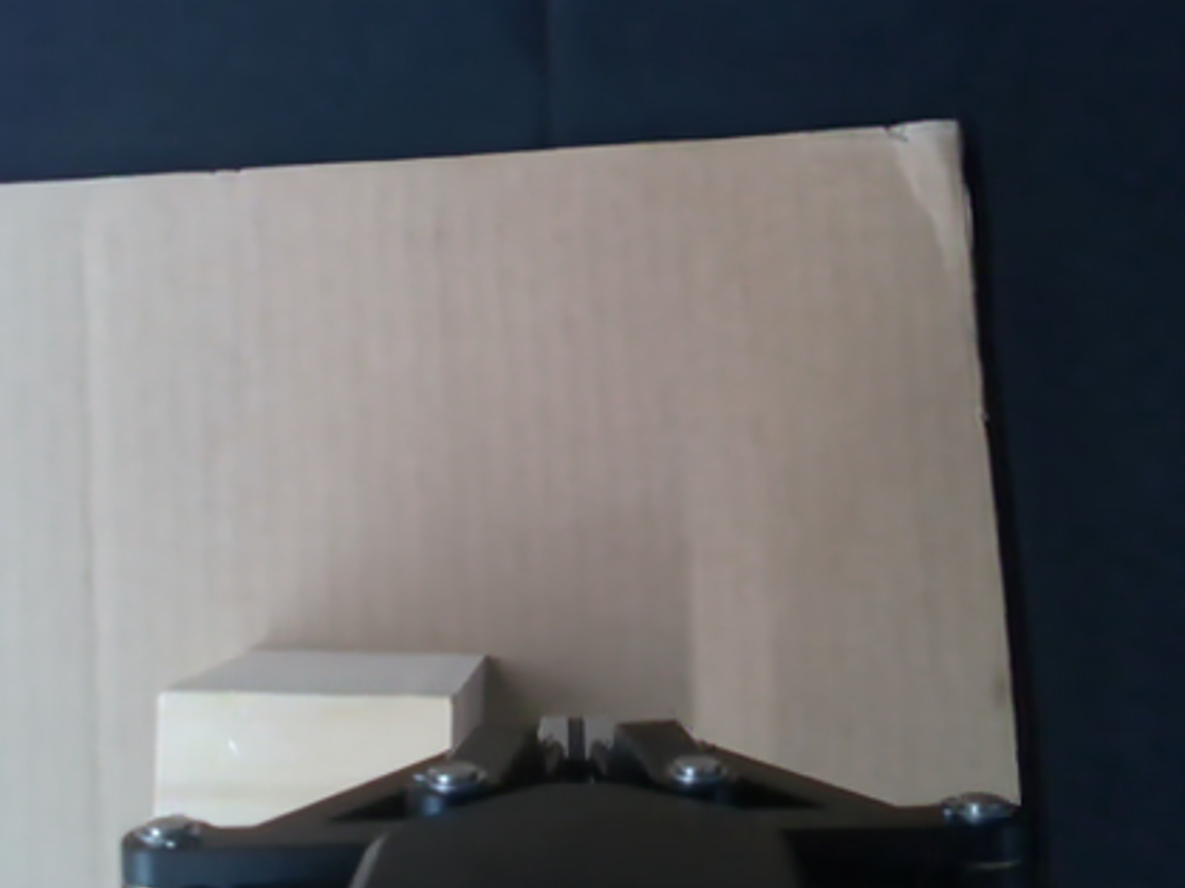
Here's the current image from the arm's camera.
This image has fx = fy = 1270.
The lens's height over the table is 328 mm.
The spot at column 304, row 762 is 65 mm above the table.
